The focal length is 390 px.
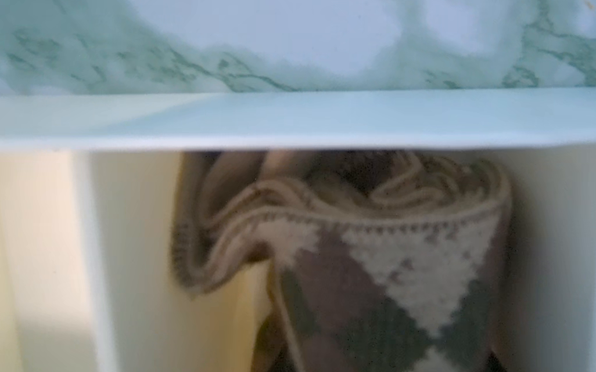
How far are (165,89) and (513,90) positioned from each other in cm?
10.4

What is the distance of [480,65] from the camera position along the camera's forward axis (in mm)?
105

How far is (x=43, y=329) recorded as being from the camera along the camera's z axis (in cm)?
14.7

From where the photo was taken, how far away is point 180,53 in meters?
0.119

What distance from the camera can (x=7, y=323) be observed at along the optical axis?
0.476 ft

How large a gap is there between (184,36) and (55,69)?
3.9 centimetres

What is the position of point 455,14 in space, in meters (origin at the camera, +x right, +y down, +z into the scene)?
(0.046, -0.047, 0.102)

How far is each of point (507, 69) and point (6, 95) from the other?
5.80 inches

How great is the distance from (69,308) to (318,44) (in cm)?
10.9

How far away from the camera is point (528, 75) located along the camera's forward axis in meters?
0.104

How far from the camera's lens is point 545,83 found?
0.340 ft

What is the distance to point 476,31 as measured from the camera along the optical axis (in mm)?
103

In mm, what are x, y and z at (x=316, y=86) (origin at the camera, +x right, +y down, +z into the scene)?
(6, -28, 115)

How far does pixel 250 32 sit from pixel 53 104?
6.1cm

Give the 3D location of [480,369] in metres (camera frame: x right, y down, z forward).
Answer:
(0.034, 0.032, 0.072)

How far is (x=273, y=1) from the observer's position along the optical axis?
0.362 ft

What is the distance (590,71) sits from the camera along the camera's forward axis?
100 millimetres
